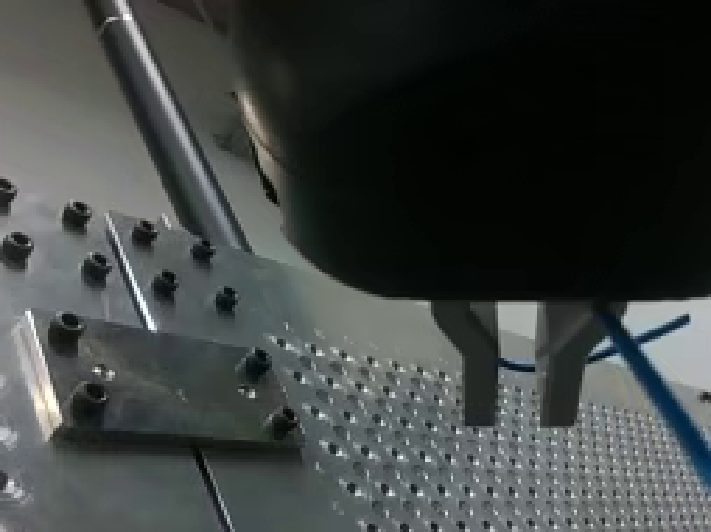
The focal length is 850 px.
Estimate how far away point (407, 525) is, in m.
0.355
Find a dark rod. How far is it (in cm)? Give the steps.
Position in the image: (177, 158)
Opposite edges: (144, 138), (184, 118)
Span in pixels = √((184 - 144)² + (138 - 118)²) = 45 px
Physical span ≈ 2.7 cm
Depth = focal length · physical span / span in pixels = 850 · 2.7 / 45 = 51.0 cm
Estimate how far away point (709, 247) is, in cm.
8.5
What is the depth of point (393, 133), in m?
0.077
